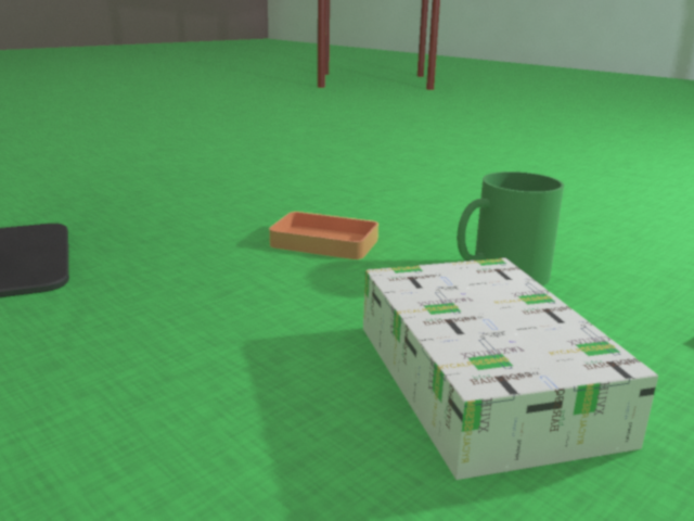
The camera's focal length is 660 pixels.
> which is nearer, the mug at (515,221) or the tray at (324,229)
the mug
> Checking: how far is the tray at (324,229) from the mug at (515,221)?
29.1 centimeters
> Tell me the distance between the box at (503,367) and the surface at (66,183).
90.0 centimeters
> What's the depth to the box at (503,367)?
47.8 centimeters
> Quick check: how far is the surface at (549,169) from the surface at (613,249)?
42.7 centimeters
